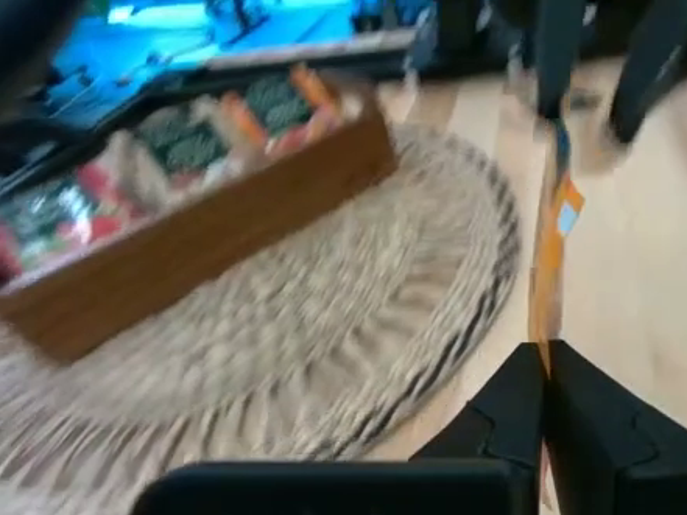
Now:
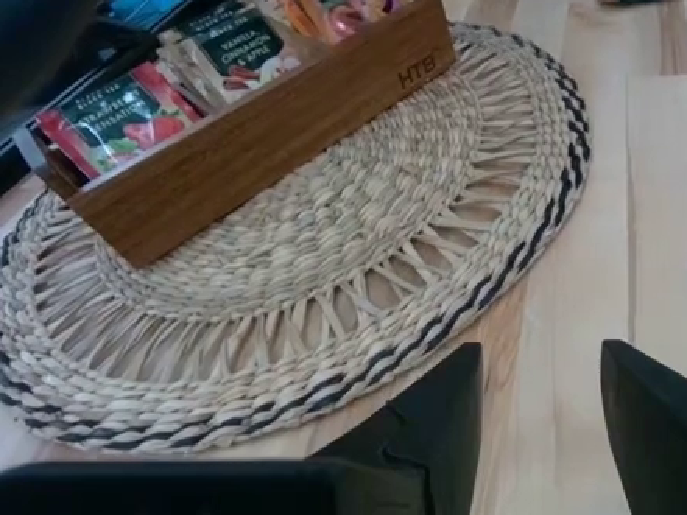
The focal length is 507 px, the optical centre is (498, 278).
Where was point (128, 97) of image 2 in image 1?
[68, 196]
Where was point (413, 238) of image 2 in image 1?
[354, 331]
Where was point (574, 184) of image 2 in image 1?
[504, 277]
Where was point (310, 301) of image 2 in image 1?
[248, 398]
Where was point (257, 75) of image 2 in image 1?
[202, 178]
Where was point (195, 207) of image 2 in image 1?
[131, 305]
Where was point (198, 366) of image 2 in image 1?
[125, 469]
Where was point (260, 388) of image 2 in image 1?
hidden
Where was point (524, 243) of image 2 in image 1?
[458, 334]
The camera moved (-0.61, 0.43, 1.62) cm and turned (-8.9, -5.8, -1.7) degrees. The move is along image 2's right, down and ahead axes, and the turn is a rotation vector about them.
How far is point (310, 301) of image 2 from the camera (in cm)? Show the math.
In image 1: (248, 398)
Lens distortion: small
Corrected for the turn = (248, 398) rotated by (8.9, 5.8, 1.7) degrees = (312, 308)
Shift in y = 308 − 301 = 7 px, too small to triangulate
Estimated depth ≈ 23.8 cm
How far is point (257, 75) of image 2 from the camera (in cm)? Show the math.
In image 1: (202, 178)
Lens distortion: small
Corrected for the turn = (202, 178) rotated by (8.9, 5.8, 1.7) degrees = (260, 92)
Shift in y = 92 − 75 = 17 px
Pixels from centre = 92 − 278 = -186 px
Depth = (focal length × move down − pixels from centre × move ahead) ÷ shift = (507 × 0.43 − (-186) × 1.62) ÷ 17 = (218.01 − (-301.32)) ÷ 17 = 519.33 ÷ 17 = 30.5 cm
